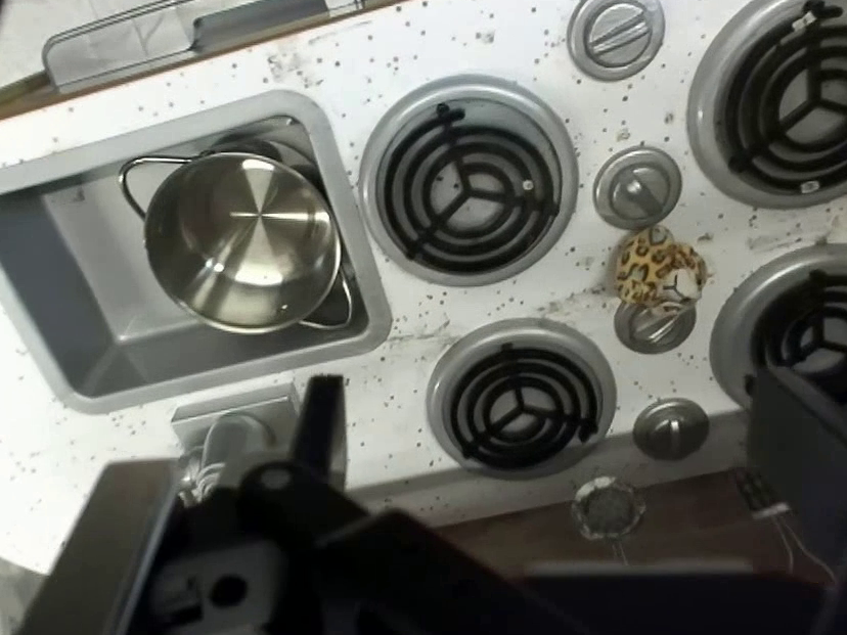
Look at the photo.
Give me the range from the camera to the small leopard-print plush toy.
45.6 cm.
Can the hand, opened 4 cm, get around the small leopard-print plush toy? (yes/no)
No.
